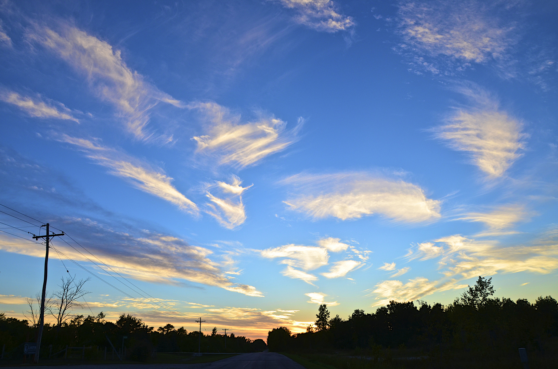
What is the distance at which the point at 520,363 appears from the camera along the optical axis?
1554 inches

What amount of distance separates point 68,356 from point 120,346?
16.2 metres

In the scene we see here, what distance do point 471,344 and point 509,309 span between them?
16802 millimetres

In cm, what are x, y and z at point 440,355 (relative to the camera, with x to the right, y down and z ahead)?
(1888, 1998, 3809)

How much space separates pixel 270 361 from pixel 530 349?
4172 centimetres

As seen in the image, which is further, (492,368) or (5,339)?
(5,339)

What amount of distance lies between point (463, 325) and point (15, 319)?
9584 centimetres

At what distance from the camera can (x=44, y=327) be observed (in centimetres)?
6122

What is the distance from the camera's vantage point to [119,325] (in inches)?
2928

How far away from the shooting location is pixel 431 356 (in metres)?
34.9

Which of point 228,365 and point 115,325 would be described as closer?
point 228,365

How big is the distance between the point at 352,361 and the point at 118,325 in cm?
5975

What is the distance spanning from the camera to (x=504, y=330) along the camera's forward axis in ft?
185

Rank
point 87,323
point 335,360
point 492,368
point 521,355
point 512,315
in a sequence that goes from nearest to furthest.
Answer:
point 521,355 → point 492,368 → point 335,360 → point 512,315 → point 87,323

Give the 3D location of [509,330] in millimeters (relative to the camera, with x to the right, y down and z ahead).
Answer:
(37237, 23618, 52625)

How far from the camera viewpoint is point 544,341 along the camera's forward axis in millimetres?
51438

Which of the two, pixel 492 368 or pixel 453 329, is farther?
pixel 453 329

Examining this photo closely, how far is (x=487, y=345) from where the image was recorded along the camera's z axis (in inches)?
2156

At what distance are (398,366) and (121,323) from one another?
63503mm

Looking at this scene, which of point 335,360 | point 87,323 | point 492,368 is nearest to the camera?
point 492,368

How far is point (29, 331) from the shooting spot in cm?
4728

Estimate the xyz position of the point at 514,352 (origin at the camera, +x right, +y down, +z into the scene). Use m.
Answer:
(36.30, 25.84, 50.19)

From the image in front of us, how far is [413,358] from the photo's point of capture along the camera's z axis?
56.7 m
